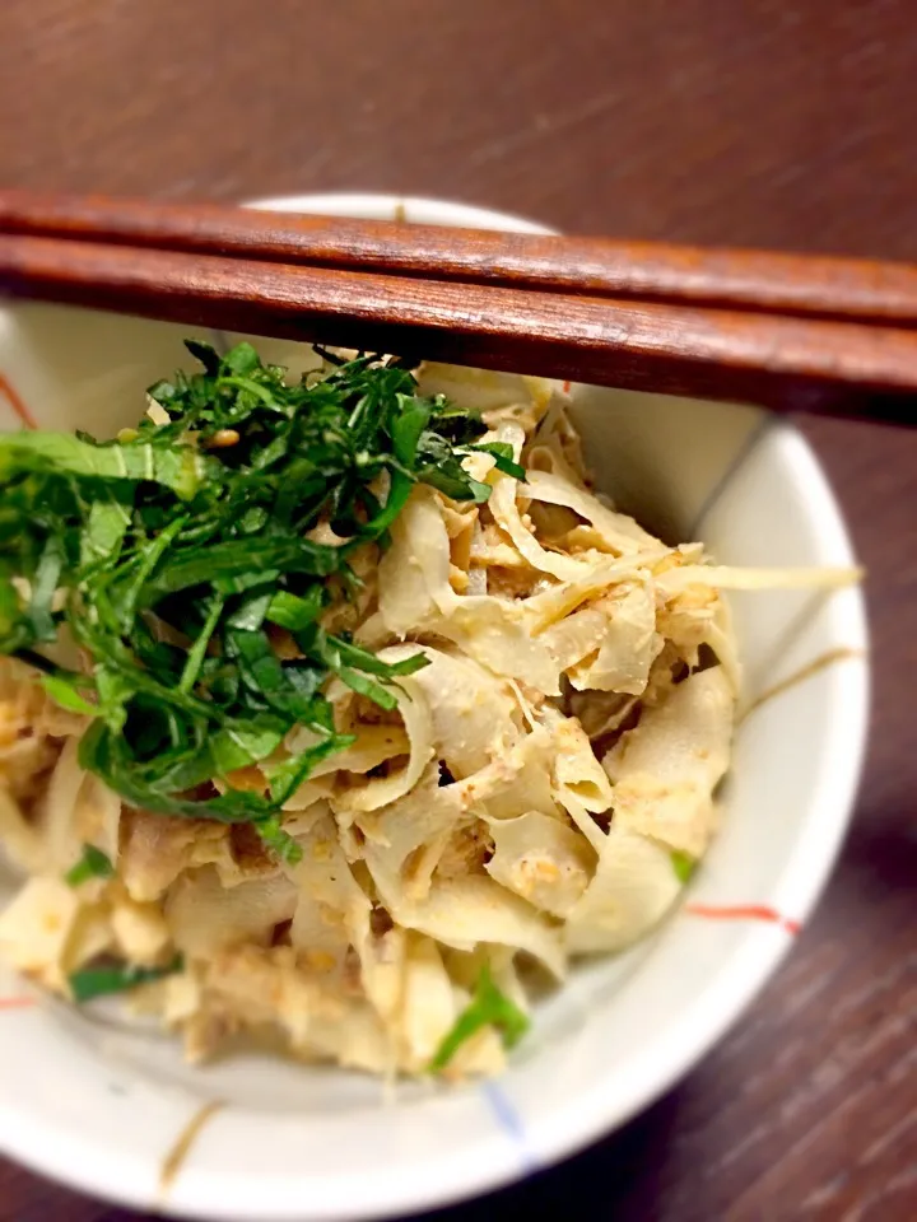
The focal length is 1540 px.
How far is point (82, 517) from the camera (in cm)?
18.2
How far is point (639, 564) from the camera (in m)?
0.192
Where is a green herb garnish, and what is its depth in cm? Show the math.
Position in the image: (116, 979)
Edges: (70, 988), (184, 965)
Apparent size = sqrt((184 - 70)^2 + (988 - 965)^2) = 116 px
True size: about 1.5 cm
Distance = focal length * true size / apparent size = 1540 * 1.5 / 116 = 19.9 cm
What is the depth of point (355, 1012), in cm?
19.5
